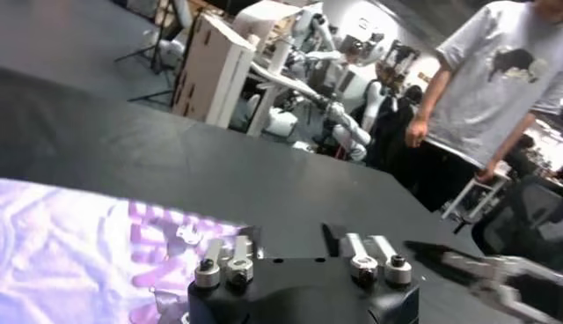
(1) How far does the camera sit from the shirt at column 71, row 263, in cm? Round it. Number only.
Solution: 23
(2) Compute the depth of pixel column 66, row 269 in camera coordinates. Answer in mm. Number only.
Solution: 228
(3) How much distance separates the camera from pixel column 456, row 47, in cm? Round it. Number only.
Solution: 122
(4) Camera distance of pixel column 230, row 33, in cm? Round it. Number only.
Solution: 135
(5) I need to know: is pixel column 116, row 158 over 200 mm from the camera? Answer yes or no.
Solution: yes
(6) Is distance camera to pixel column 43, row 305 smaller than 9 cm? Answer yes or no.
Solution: no
